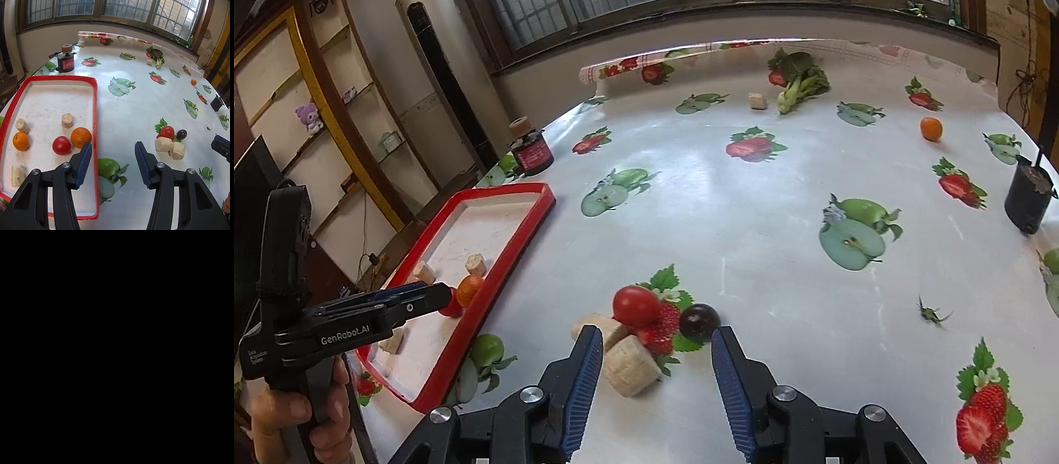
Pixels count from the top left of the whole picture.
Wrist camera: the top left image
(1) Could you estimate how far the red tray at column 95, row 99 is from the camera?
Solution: 0.230 metres
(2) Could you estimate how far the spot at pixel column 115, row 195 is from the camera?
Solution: 0.145 metres
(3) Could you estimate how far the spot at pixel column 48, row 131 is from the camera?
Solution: 0.187 metres
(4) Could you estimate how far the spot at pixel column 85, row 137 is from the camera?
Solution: 0.170 metres
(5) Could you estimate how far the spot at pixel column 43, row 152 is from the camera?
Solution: 0.160 metres
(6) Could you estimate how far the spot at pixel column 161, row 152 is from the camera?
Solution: 0.208 metres
